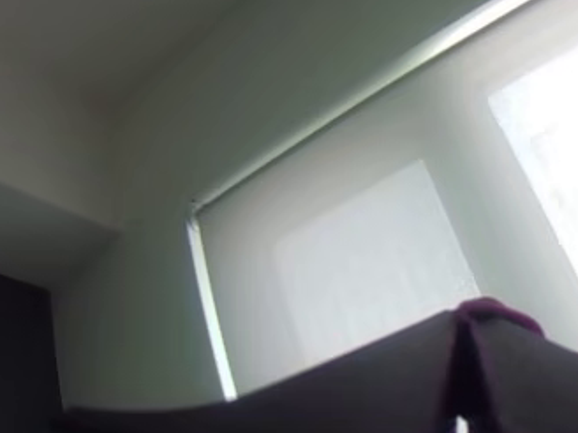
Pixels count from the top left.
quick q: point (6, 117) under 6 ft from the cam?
Yes.
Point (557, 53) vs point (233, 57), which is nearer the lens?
Point (557, 53).
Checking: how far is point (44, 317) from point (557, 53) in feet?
4.4 ft.
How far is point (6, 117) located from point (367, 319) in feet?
2.9 ft.
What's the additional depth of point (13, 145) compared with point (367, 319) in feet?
0.8 ft.
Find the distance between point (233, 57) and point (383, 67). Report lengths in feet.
1.3 ft.
